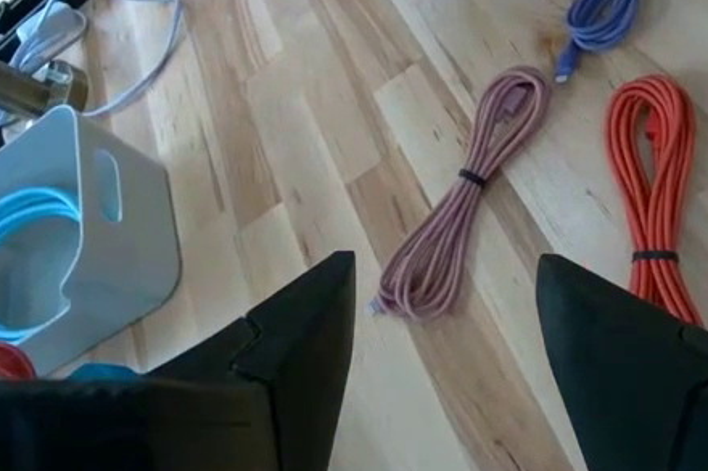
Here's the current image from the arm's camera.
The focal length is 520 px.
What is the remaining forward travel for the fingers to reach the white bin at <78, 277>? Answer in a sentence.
Counting only the direction the gripper points, the white bin at <78, 277> is ahead of the jaw tips by 165 mm.

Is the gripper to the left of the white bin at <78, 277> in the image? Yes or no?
No.

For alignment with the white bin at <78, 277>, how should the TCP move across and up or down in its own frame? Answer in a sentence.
In the gripper's frame, pointing the fingers straight at the white bin at <78, 277> calls for a shift of 201 mm to the left and 91 mm down.

